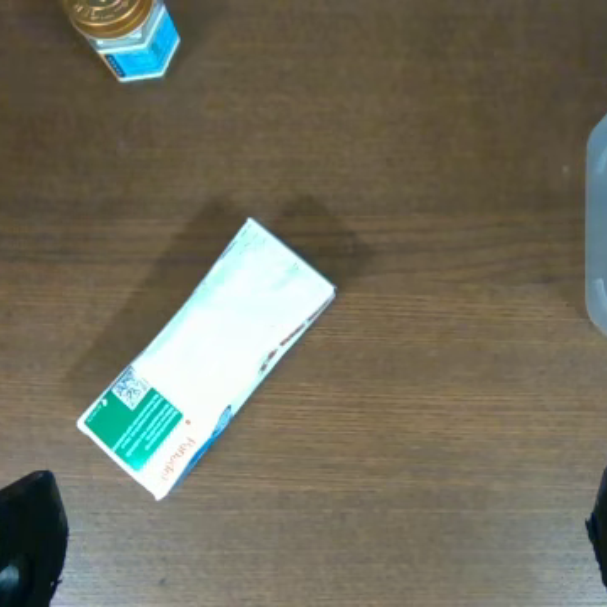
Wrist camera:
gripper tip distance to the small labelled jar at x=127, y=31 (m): 0.242
